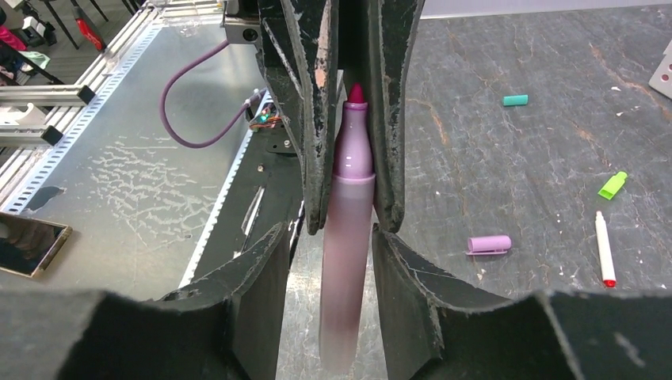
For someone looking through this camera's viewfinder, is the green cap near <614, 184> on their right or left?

right

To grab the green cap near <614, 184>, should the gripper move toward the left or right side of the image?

right

